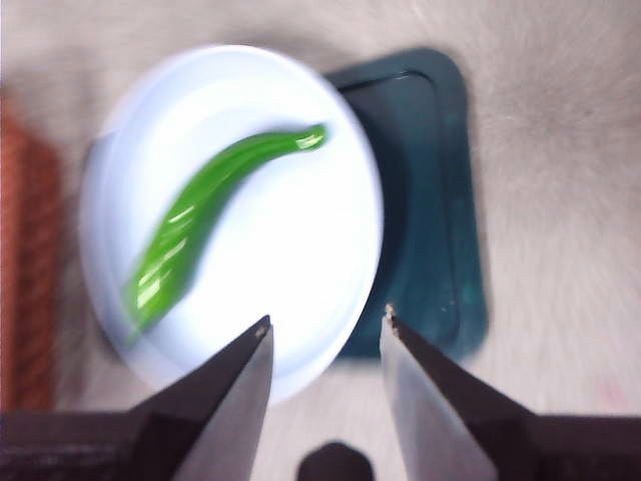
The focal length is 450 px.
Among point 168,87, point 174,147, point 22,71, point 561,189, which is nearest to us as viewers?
point 561,189

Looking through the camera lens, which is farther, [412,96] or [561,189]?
[412,96]

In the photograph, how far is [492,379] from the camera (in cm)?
22.0

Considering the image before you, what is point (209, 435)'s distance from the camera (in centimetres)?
7.8

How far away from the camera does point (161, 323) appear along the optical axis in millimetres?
293

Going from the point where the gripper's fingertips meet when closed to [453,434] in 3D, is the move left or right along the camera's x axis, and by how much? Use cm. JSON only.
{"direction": "right", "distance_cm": 2.1}

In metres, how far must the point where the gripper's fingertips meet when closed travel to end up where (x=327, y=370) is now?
0.146

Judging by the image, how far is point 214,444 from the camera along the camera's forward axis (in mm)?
81

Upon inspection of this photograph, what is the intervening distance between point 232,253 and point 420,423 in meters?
0.203

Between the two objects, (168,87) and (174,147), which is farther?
(174,147)

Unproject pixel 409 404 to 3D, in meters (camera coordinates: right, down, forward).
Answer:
(0.018, 0.038, 0.104)

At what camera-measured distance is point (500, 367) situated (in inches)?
8.59

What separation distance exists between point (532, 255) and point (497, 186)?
0.117ft

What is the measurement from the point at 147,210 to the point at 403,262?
0.562 ft

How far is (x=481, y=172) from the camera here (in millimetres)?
219

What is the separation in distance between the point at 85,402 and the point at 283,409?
0.579 feet

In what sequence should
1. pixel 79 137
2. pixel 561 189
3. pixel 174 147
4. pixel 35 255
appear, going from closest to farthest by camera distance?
pixel 561 189 → pixel 174 147 → pixel 35 255 → pixel 79 137

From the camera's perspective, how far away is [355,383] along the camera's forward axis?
0.832ft

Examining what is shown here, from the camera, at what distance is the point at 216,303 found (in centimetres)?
28.7

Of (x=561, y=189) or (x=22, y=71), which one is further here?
(x=22, y=71)

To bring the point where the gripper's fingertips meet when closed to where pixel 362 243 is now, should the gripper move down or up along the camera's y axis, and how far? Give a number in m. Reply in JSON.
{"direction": "up", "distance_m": 0.028}

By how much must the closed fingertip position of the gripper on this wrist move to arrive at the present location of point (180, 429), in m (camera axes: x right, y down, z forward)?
(-0.023, -0.002, -0.056)

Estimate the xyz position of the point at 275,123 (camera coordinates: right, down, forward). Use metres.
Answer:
(-0.030, -0.065, 0.256)

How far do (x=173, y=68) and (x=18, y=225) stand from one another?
0.500ft

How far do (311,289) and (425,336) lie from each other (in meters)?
0.067

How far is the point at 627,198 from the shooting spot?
19.4 cm

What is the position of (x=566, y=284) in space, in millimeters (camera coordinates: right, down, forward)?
(107, 20, 205)
